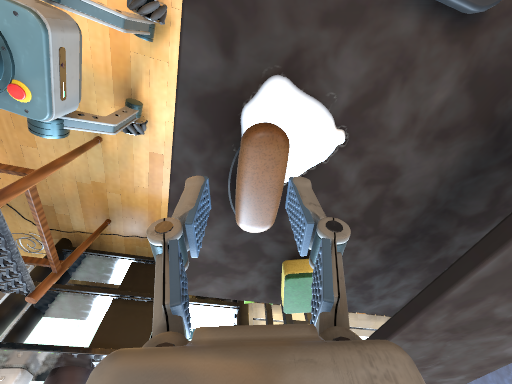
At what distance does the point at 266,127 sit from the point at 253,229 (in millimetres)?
116

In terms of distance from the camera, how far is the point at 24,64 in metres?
0.47

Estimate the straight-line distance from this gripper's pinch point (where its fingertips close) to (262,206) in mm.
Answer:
99

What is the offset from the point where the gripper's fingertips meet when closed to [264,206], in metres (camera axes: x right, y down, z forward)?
(0.013, 0.008, 0.099)

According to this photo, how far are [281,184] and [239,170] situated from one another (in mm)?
45

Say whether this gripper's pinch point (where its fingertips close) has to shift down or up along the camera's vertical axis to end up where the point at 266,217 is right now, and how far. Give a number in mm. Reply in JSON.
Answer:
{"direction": "down", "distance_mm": 21}

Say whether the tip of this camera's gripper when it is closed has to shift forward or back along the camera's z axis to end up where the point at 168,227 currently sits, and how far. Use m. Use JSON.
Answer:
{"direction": "back", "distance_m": 0.039}

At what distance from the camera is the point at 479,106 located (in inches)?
8.59

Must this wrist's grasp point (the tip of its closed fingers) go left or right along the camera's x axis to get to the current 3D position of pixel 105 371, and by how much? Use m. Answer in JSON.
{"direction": "left", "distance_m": 0.026}

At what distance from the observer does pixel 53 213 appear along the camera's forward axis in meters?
1.18

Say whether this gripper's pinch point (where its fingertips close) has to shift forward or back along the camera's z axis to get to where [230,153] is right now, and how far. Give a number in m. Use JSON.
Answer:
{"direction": "forward", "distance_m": 0.097}

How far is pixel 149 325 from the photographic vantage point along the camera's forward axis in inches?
41.78

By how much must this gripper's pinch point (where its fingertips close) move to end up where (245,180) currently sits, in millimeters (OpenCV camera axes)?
(-6, -19, 81)

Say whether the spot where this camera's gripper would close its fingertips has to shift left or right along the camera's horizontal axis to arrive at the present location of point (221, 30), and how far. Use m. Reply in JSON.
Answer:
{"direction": "left", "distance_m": 0.023}

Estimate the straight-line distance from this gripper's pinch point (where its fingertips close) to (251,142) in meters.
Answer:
0.08

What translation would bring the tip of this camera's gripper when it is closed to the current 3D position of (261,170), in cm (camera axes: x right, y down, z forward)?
(0.9, -2.8, 7.4)

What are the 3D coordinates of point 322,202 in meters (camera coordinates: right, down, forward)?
(0.082, 0.013, 0.276)

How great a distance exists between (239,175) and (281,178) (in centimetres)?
4.2

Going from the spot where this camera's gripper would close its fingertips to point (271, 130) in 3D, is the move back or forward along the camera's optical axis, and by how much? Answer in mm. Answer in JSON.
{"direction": "forward", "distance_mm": 60}

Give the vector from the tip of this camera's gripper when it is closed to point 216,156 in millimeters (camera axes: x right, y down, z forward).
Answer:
(-37, -45, 99)
